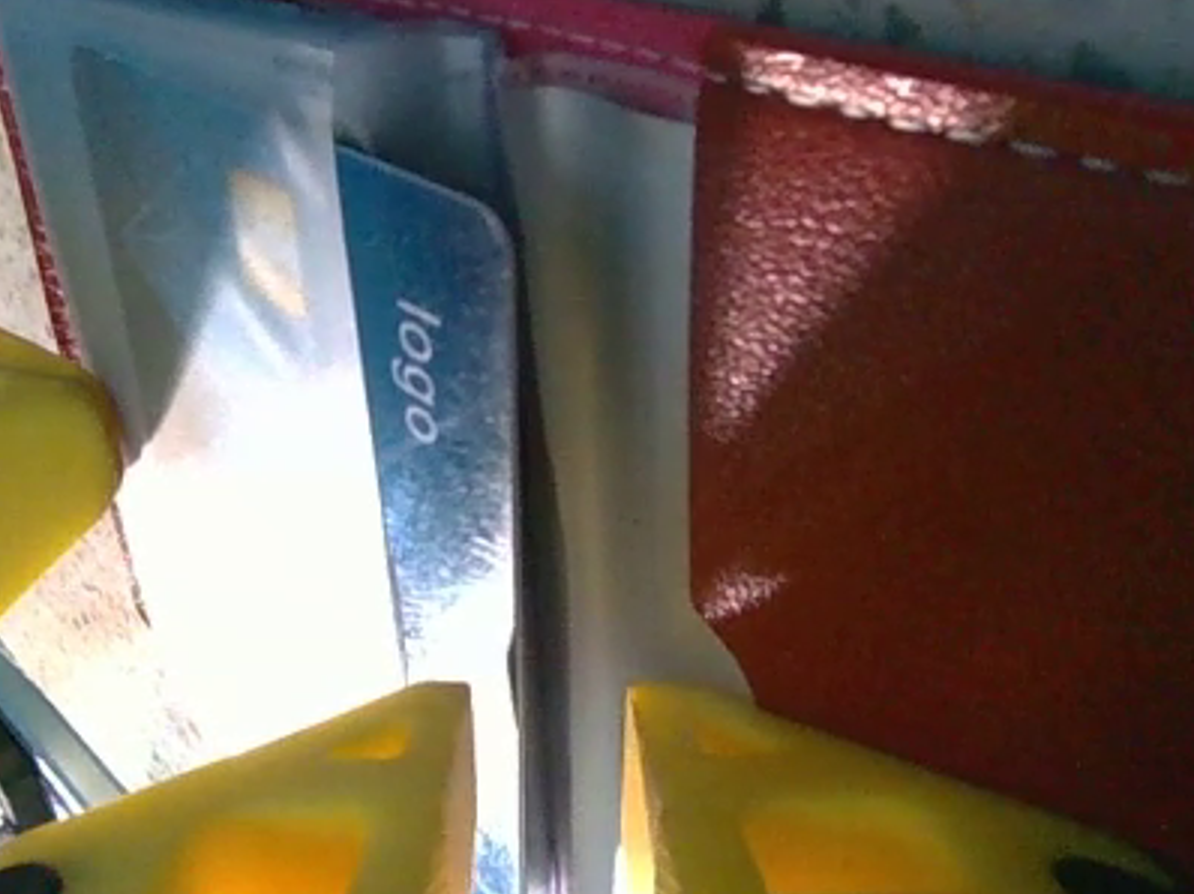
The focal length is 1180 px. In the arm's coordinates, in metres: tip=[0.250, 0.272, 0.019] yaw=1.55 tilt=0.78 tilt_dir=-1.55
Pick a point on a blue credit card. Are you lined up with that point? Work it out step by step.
Blue credit card: pixel (436, 283)
Where the gripper would land if it went straight down: (555, 732)
Gap right in the picture ≈ -0.008 m
Gap up in the picture ≈ 0.038 m
Picture right, in the arm's axes = (cos(yaw), sin(yaw)) = (cos(1.55), sin(1.55)) = (0.021, 1.000)
Picture up, in the arm's axes = (-sin(yaw), cos(yaw)) = (-1.000, 0.021)
Move = gap right × picture right + gap up × picture up = -0.008 × (0.021, 1.000) + 0.038 × (-1.000, 0.021) = (-0.038, -0.007) m
Goal = tip + move = (0.250, 0.272) + (-0.038, -0.007) = (0.212, 0.265) m
Length of the move = √((-0.038)² + (-0.007)²) = 0.039 m
Lined up (within 0.02 m)? 0.039 ≥ 0.02, so no
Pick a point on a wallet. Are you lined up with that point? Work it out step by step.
Wallet: pixel (1000, 424)
Where the gripper would land if it went straight down: (555, 732)
Gap right in the picture ≈ 0.027 m
Gap up in the picture ≈ 0.039 m
Picture right, in the arm's axes = (cos(yaw), sin(yaw)) = (cos(1.55), sin(1.55)) = (0.021, 1.000)
Picture up, in the arm's axes = (-sin(yaw), cos(yaw)) = (-1.000, 0.021)
Move = gap right × picture right + gap up × picture up = 0.027 × (0.021, 1.000) + 0.039 × (-1.000, 0.021) = (-0.038, 0.028) m
Goal = tip + move = (0.250, 0.272) + (-0.038, 0.028) = (0.212, 0.300) m
Length of the move = √((-0.038)² + 0.028²) = 0.047 m
Lined up (within 0.02 m)? 0.047 ≥ 0.02, so no
